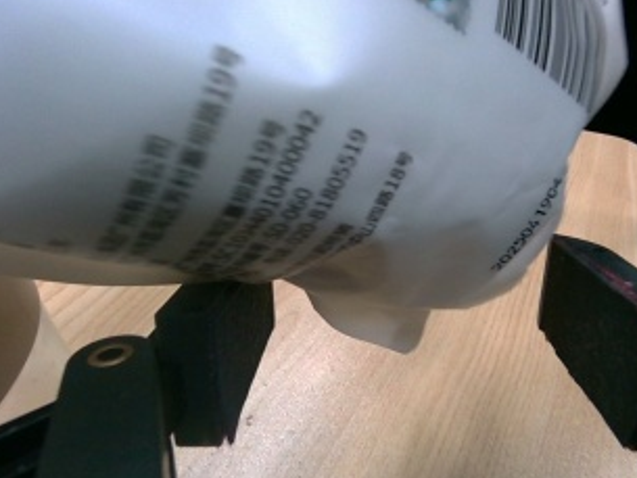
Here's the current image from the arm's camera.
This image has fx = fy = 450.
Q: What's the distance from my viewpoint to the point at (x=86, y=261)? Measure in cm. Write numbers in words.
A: six centimetres
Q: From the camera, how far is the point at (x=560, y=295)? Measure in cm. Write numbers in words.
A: eight centimetres
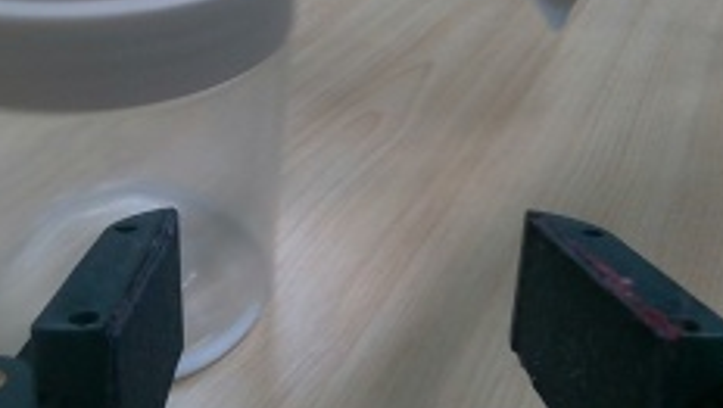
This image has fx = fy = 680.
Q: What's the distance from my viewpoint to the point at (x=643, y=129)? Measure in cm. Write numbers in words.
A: twenty-seven centimetres
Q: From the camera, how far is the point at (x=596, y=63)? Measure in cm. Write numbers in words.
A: thirty-one centimetres
